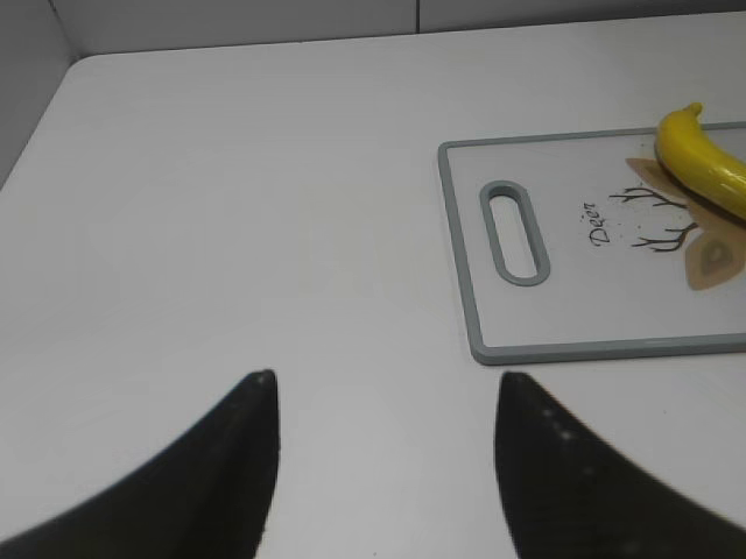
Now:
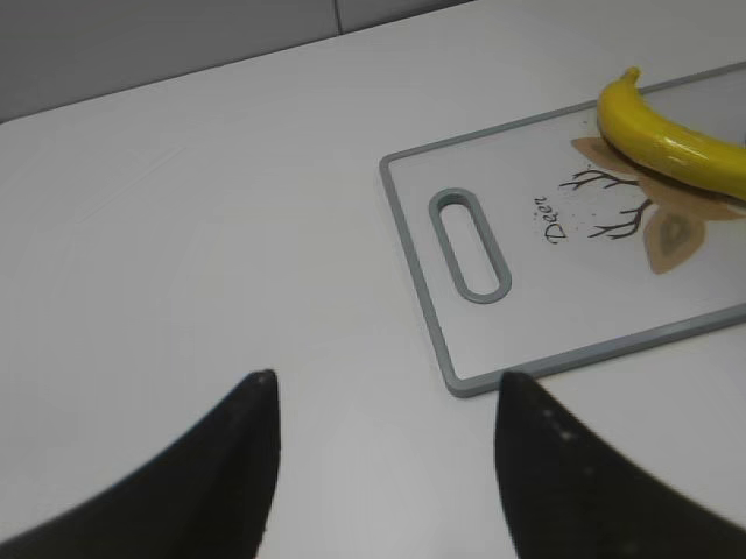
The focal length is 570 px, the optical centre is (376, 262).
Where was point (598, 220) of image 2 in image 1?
[643, 233]
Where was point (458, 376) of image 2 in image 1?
[486, 344]
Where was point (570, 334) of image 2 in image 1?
[601, 327]
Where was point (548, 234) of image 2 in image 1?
[592, 237]
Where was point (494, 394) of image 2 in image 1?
[517, 369]
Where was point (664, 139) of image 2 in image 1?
[720, 167]
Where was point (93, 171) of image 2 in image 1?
[165, 110]
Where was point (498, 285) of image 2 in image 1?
[536, 273]
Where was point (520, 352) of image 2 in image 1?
[549, 334]
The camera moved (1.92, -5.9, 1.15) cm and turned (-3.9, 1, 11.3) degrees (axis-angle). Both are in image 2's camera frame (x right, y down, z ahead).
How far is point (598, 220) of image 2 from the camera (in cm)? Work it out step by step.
Same point in image 1: (643, 233)
Lens distortion: small
With the camera's turn undone = (643, 233) rotated by (3.9, -1, -11.3) degrees = (619, 144)
Disparity in y = 144 - 220 = -76 px
Pixels from centre = 144 - 262 = -118 px
Depth = (focal length * move down - pixels from centre * move ahead) / disparity = (570 * (-5.9) - (-118) * 1.15) / (-76) = (-3363 - (-135.7)) / (-76) = -3227.3 / (-76) = 42.5 cm
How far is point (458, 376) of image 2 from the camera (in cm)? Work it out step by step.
Same point in image 1: (486, 344)
Lens distortion: small
With the camera's turn undone = (486, 344) rotated by (3.9, -1, -11.3) degrees = (485, 283)
Disparity in y = 283 - 376 = -93 px
Pixels from centre = 283 - 262 = 21 px
Depth = (focal length * move down - pixels from centre * move ahead) / disparity = (570 * (-5.9) - 21 * 1.15) / (-93) = (-3363 - 24.15) / (-93) = -3387.15 / (-93) = 36.4 cm
